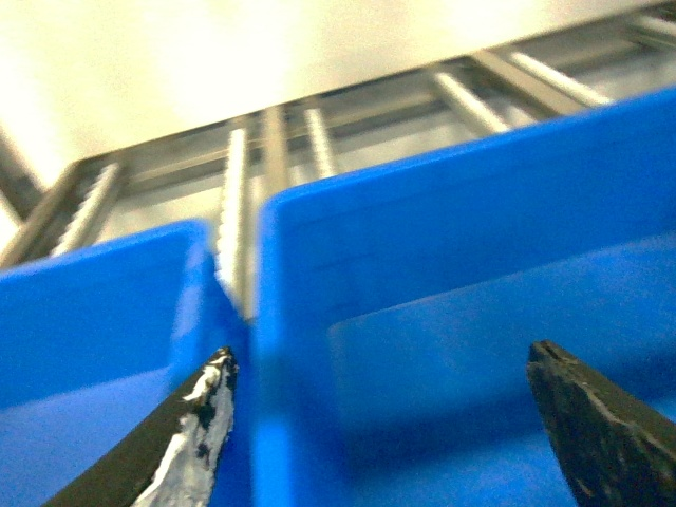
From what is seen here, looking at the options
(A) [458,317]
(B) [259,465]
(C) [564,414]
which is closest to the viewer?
(C) [564,414]

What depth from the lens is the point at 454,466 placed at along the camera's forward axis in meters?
0.32

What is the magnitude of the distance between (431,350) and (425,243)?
99 mm

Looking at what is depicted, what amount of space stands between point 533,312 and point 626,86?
2.896 feet

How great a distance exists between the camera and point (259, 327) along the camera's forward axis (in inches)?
9.35

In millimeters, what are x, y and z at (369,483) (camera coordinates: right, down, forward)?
(19, 166, 320)

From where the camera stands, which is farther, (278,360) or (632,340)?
(632,340)

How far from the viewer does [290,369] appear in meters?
0.24

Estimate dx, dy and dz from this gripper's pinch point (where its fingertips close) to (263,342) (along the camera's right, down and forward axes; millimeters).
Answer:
(-53, 20, 130)

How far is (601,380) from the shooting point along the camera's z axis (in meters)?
0.08

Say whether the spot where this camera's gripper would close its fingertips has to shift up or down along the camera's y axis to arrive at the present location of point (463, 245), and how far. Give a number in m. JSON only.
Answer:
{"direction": "up", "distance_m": 0.040}

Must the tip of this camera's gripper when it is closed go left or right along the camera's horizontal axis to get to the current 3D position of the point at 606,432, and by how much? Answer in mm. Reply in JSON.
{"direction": "right", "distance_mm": 38}

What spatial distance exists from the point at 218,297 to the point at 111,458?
0.25 meters

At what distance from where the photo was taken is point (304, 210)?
13.39 inches

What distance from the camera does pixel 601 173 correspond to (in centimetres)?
36.5

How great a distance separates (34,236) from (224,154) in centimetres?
39.9

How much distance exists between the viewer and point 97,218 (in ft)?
2.66

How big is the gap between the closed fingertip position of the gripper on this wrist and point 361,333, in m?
0.32

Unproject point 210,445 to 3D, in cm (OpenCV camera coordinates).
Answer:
(-2.6, 3.5, 8.2)

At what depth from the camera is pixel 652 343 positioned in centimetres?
35.6

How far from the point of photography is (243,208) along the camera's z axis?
71.8 centimetres

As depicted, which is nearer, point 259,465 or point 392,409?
point 259,465

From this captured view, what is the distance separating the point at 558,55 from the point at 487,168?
0.80m

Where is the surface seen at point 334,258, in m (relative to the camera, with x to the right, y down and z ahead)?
(-0.009, -0.005, 0.376)

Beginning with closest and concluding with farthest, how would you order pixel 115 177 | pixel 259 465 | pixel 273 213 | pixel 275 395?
pixel 259 465
pixel 275 395
pixel 273 213
pixel 115 177

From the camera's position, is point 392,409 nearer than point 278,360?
No

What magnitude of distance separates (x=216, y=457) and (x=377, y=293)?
1.104 ft
